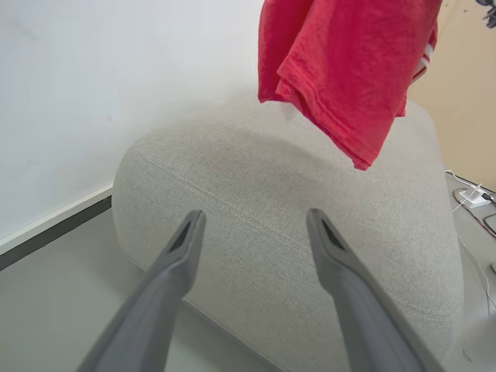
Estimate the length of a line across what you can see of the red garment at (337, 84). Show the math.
Real span ≈ 15.6 cm
Endpoints: (259, 84), (408, 84)
Span in the image = 408 - 259 = 149 px
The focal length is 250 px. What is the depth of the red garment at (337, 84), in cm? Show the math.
Depth = focal length * real span / span in the image = 250 * 15.6 / 149 = 26.2 cm
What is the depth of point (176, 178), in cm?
36.3
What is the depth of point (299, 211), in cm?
33.5
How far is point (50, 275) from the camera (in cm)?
52.9
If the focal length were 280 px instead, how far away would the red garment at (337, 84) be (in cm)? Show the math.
Depth = focal length * real span / span in the image = 280 * 15.6 / 149 = 29.3 cm
